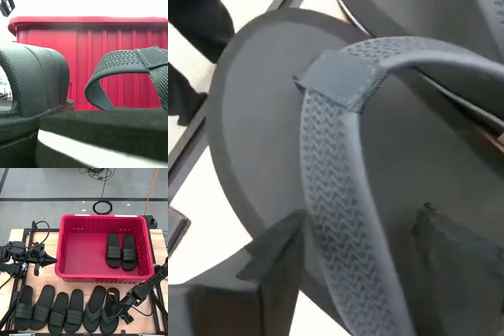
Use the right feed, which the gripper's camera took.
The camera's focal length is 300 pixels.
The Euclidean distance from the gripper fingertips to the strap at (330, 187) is 23 millimeters.
